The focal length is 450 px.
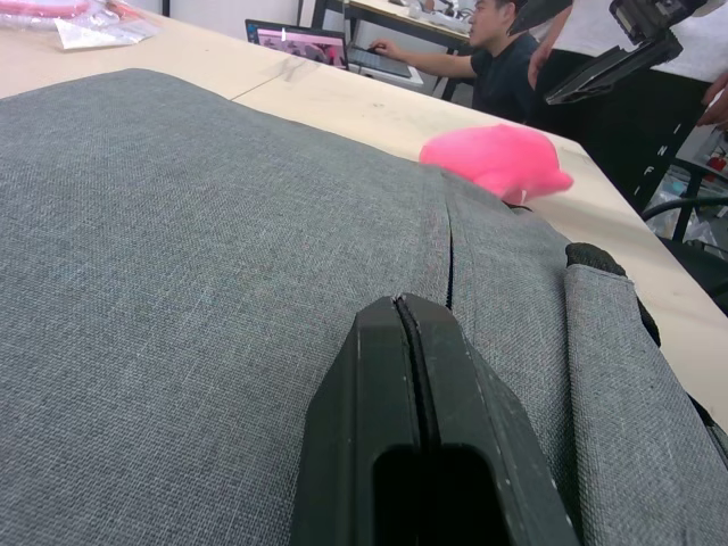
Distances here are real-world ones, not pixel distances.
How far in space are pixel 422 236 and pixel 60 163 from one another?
11.9 centimetres

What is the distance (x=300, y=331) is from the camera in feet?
0.350

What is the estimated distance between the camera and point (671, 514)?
0.079 m

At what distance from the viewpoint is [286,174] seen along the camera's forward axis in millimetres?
168

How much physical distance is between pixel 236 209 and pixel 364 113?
0.387 m

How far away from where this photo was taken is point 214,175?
0.154 metres

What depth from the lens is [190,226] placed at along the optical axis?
0.416ft

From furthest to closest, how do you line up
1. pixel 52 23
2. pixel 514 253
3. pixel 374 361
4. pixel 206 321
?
1. pixel 52 23
2. pixel 514 253
3. pixel 206 321
4. pixel 374 361

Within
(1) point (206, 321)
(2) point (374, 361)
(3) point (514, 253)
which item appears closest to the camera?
(2) point (374, 361)

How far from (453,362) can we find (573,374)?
56 mm

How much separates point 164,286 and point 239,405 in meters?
0.039

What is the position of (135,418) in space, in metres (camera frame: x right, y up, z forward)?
(-0.041, -0.026, 0.082)

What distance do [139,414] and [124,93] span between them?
0.591 ft

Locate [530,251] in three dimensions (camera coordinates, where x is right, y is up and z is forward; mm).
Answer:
(66, 9, 173)

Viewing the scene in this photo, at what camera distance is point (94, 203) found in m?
0.127

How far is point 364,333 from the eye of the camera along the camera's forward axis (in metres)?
0.079

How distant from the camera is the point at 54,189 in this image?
0.128 meters

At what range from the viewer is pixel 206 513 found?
73 mm

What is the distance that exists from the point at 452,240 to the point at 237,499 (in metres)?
0.111

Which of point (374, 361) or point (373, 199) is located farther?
point (373, 199)

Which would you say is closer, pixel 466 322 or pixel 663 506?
pixel 663 506

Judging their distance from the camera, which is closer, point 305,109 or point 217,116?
point 217,116

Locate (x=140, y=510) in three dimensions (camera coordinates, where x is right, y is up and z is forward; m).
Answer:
(-0.035, -0.037, 0.072)
